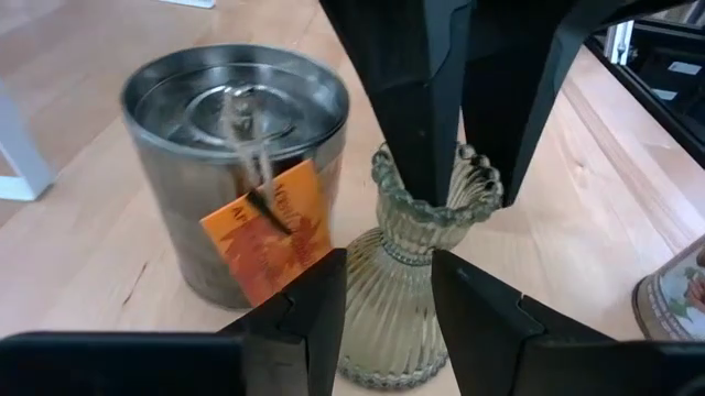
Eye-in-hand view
If the orange label at (278,240) and the waist at (410,255) were packed in a box in reverse order from how the photo shows them, which side would the waist at (410,255) be on, left or right?
Answer:
left
Copying the photo's arrangement of the waist at (410,255) and the orange label at (278,240) onto a shelf, which side would the waist at (410,255) occupy, left or right?
Answer:
right
